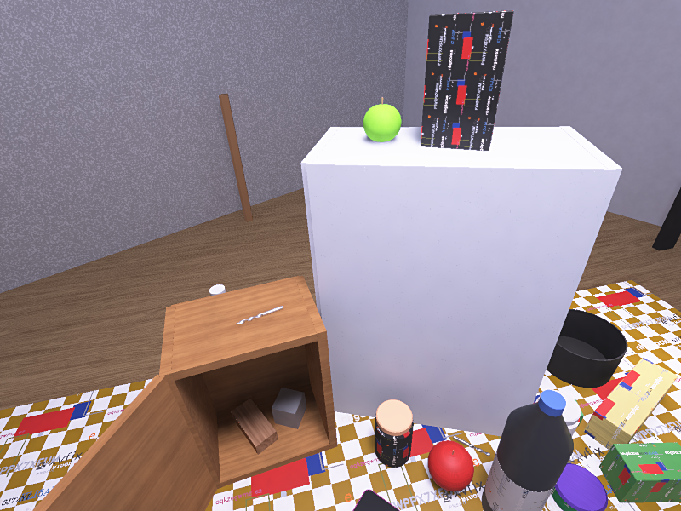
Prompt: what is distance of the can @ <579, 490> to the camera
Response: About 0.645 metres

Prompt: What depth does the camera see the block @ <254, 426> at?
Response: About 0.767 metres

Prompt: Camera-to-pot @ <588, 343> range?
Response: About 0.960 metres

